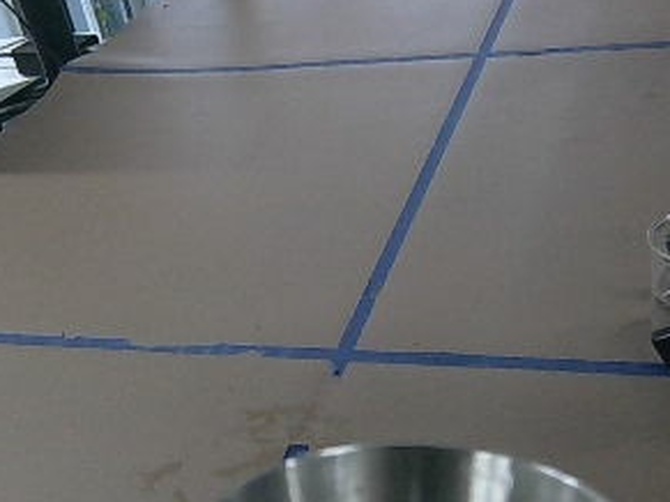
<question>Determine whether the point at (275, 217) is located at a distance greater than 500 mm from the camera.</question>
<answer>yes</answer>
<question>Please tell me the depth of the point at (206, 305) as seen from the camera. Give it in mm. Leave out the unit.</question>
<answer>632</answer>
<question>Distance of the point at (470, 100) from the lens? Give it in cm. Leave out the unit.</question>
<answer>81</answer>
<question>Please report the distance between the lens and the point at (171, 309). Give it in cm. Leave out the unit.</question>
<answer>64</answer>
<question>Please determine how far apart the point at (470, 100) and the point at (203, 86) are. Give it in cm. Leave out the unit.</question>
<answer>25</answer>
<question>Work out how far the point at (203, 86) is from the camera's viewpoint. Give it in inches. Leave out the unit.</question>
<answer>37</answer>
